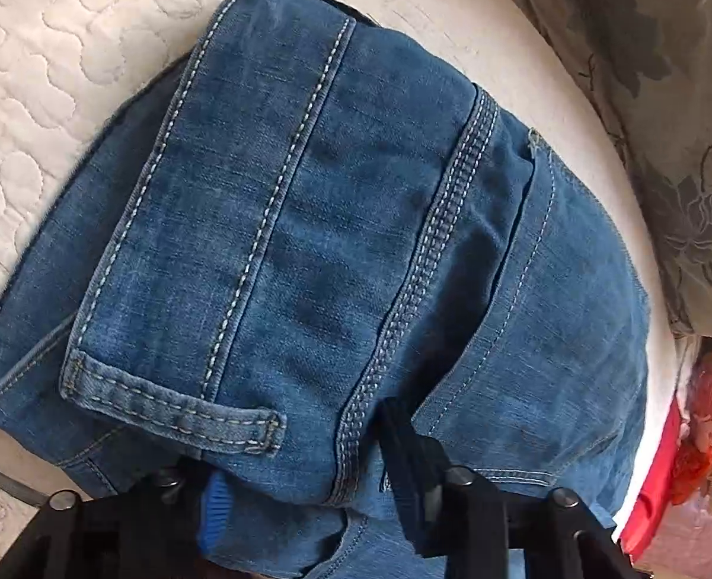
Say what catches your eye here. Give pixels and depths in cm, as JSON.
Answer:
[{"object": "jeans", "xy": [306, 254], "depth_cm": 9.7}]

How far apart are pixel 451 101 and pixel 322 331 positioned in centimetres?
9.0

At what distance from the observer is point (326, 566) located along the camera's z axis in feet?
0.408

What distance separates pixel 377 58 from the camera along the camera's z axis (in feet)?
0.329

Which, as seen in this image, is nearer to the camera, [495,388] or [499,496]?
[499,496]

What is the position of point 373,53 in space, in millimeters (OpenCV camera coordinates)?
(7, -76, 99)

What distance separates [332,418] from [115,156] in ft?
0.345

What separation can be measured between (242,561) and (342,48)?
0.623ft

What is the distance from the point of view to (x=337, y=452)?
0.104 meters

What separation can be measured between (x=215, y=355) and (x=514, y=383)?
12.0 centimetres

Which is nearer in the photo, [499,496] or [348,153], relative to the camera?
[499,496]

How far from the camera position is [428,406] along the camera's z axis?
4.98 inches

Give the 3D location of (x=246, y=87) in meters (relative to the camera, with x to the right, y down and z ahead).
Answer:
(-0.029, -0.057, 0.086)

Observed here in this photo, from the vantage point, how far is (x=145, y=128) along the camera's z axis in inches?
3.61

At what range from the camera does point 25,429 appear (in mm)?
74

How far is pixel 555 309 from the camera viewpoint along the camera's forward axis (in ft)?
0.480

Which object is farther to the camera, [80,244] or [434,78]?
[434,78]

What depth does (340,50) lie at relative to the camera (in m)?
0.095
